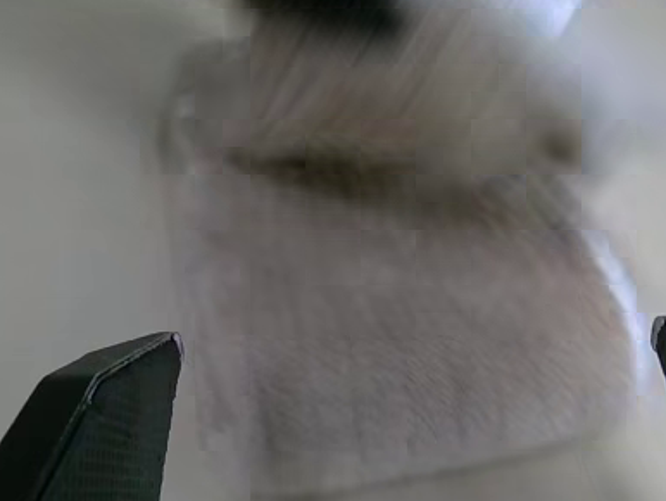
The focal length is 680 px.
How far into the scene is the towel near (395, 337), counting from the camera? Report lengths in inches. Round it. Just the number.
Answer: 7
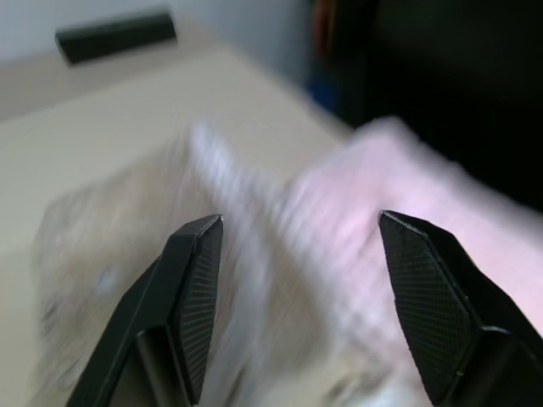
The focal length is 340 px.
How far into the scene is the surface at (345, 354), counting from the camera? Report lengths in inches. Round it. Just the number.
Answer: 7
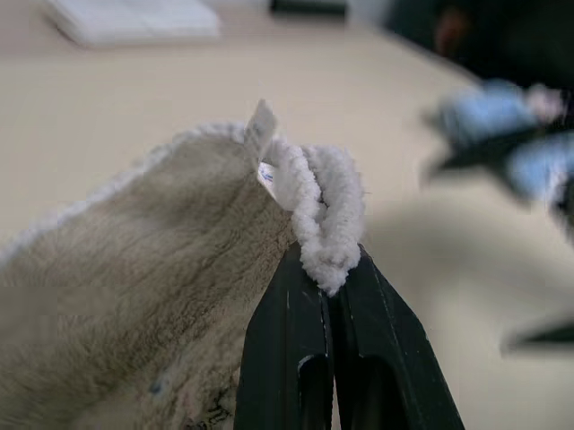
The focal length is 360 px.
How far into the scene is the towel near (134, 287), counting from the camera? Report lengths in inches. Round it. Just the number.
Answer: 4
